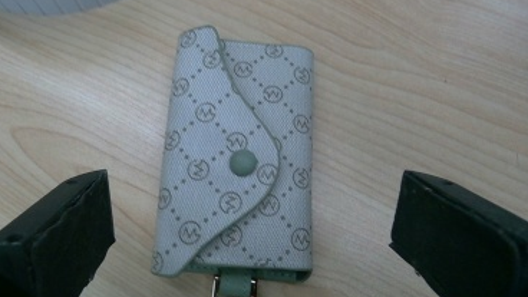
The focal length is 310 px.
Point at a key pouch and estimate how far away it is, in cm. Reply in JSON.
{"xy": [237, 151], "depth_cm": 12.3}
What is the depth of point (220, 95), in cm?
12.9
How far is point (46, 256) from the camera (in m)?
0.061
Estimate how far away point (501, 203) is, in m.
0.143
